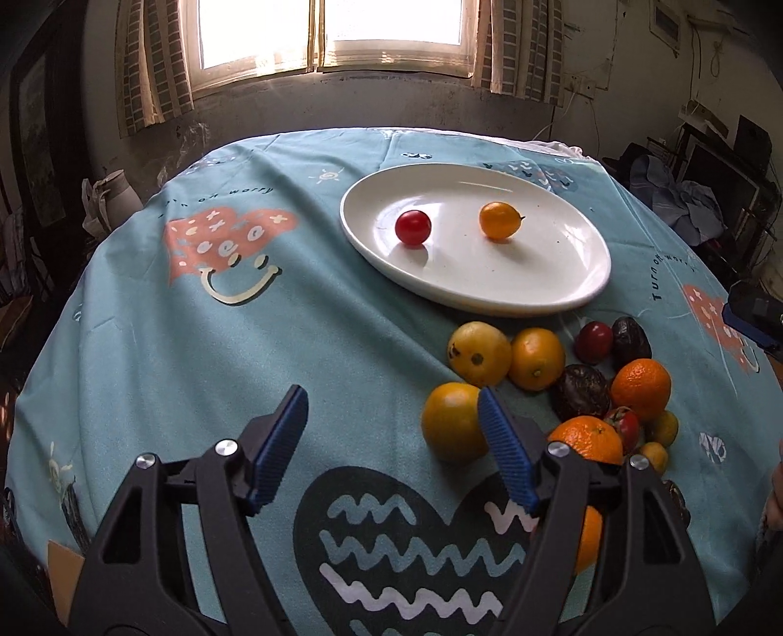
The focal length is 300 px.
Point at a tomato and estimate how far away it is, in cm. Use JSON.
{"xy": [414, 226], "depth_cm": 24.3}
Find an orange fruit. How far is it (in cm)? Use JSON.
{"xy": [537, 350], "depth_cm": 15.2}
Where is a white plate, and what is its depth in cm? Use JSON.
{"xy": [553, 265], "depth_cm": 24.7}
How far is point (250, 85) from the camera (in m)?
0.754
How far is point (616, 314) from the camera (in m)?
0.210
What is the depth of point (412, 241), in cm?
24.9
